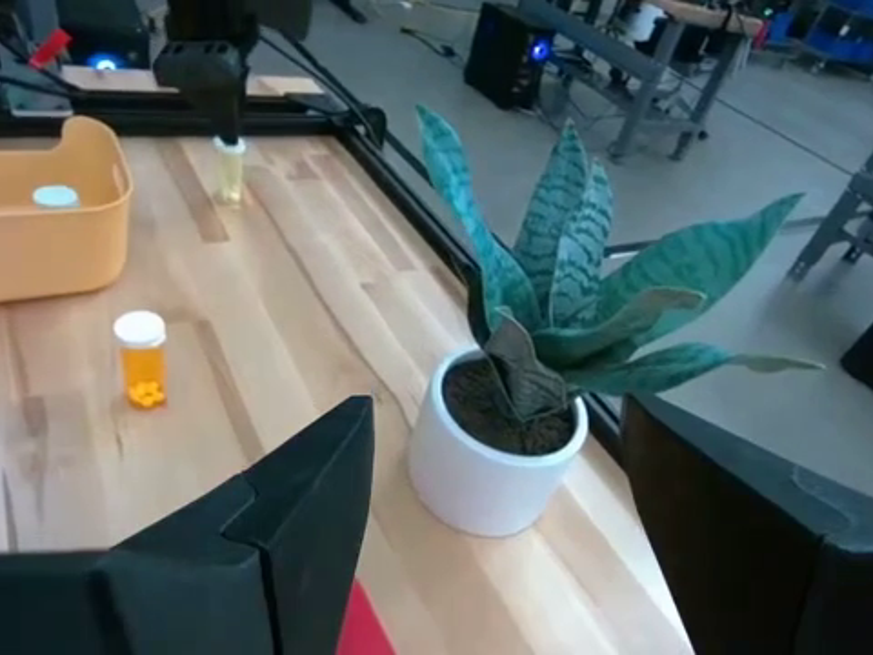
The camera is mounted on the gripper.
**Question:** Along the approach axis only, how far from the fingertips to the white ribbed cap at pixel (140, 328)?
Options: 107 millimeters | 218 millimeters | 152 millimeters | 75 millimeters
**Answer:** 218 millimeters

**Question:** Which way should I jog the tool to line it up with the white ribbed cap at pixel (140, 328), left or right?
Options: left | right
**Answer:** left

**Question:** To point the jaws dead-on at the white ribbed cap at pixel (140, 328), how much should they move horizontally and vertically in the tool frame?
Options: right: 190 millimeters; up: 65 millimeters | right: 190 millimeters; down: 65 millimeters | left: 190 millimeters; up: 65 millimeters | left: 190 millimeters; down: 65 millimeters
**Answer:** left: 190 millimeters; down: 65 millimeters

